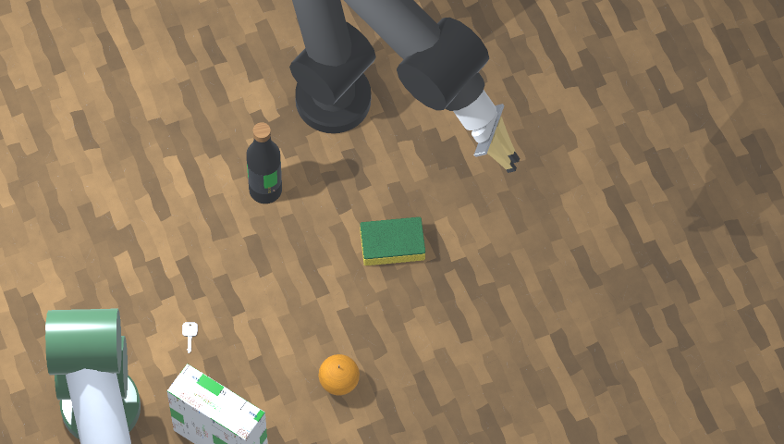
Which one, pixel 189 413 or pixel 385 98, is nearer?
pixel 189 413

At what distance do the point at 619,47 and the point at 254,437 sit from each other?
1063 millimetres

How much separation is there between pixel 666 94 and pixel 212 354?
0.971m

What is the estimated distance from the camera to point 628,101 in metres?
4.709

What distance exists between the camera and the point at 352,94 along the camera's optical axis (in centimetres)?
464.1

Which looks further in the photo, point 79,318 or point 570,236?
point 570,236

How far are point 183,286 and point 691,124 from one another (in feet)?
3.198

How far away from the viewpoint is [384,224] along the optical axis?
4.557m

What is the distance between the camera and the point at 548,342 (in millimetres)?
4502

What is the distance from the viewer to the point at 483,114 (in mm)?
4271

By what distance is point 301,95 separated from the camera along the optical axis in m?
4.664

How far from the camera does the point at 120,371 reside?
13.835ft

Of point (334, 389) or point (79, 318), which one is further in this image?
point (334, 389)

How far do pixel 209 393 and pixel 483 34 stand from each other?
3.091ft

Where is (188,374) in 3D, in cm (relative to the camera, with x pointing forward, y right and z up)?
(426.4, -33.9, -25.3)

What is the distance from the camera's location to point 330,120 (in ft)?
15.232

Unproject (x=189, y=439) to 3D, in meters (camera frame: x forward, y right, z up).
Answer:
(4.407, -0.348, -0.375)
